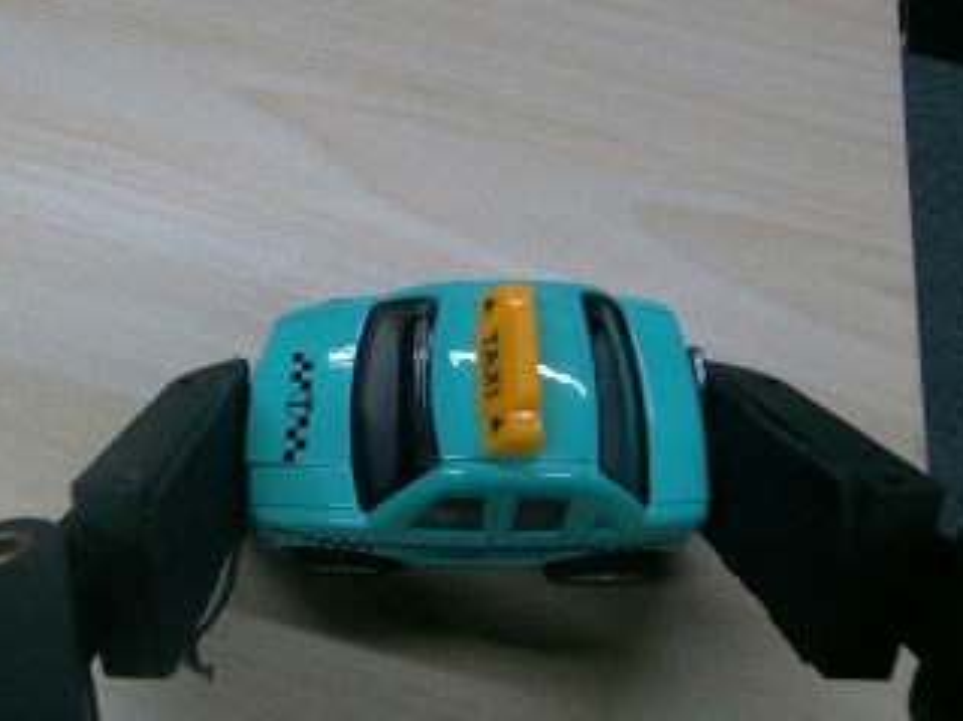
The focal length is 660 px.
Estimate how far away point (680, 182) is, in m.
0.138
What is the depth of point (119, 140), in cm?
13.2
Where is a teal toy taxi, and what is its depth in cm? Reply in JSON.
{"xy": [478, 411], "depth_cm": 7.1}
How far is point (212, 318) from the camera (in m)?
0.118
